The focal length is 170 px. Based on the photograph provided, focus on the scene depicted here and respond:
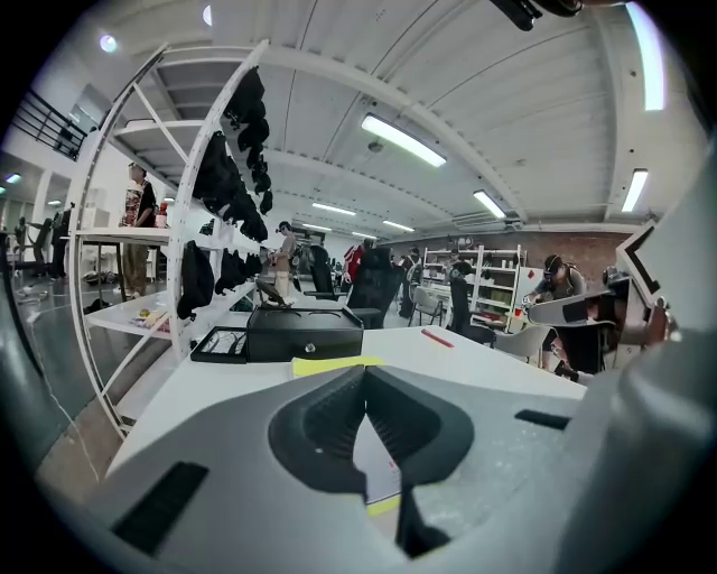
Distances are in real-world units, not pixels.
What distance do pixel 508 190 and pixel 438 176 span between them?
1402mm

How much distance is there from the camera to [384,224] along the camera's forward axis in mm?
5288

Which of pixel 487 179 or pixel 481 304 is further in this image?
pixel 481 304

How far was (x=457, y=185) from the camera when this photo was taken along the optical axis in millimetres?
2821

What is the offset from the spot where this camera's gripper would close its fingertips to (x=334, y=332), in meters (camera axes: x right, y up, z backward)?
(-0.065, -0.048, -0.227)

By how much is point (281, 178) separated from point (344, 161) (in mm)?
1654

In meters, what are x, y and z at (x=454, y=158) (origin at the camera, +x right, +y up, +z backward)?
(1.426, 1.935, -2.085)

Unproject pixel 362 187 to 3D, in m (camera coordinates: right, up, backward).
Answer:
(0.001, 2.182, -3.570)

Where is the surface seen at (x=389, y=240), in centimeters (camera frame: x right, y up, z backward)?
(91.4, 144.8, -560.0)

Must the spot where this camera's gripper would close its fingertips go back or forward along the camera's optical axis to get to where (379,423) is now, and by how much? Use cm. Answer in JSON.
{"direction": "back", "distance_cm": 2.4}

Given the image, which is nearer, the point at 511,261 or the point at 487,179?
the point at 487,179

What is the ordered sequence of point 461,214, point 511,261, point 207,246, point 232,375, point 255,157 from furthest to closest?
1. point 461,214
2. point 511,261
3. point 255,157
4. point 207,246
5. point 232,375

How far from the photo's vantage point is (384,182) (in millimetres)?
3294

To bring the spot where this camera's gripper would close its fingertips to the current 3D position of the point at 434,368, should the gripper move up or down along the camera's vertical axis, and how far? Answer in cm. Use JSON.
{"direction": "down", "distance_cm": 13.9}

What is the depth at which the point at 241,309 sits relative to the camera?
2.220m

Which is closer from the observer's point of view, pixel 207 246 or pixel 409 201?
pixel 207 246

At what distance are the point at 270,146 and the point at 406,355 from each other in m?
3.528

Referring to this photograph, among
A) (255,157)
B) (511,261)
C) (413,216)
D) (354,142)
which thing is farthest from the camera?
(413,216)

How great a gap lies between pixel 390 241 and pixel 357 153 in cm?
343.4

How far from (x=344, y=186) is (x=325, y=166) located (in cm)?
88.5

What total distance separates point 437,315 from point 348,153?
3071 millimetres

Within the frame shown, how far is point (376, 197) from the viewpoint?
13.182ft

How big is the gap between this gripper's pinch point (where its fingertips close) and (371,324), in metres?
0.921

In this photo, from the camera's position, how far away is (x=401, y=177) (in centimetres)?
300.2

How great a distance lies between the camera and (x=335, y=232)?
538.7cm

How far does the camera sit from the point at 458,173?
95.80 inches

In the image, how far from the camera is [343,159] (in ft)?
8.621
